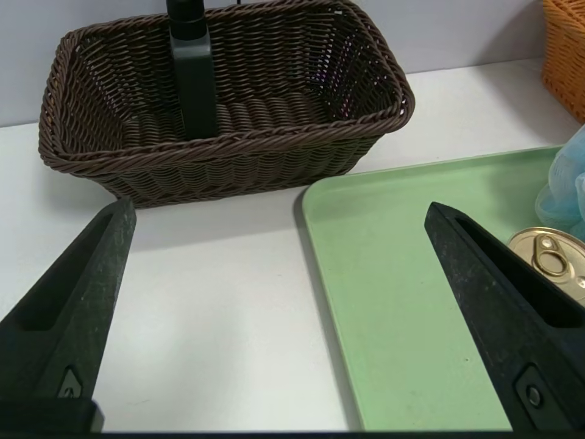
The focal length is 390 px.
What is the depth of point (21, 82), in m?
0.438
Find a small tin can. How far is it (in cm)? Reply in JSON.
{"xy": [552, 250], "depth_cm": 29.0}
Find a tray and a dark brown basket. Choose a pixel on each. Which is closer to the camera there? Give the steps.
Tray: at (417, 372), depth: about 27.9 cm
Dark brown basket: at (311, 83), depth: about 45.3 cm
Depths: 27.9 < 45.3
Closer: tray
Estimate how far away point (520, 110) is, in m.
0.443
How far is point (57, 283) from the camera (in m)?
0.083
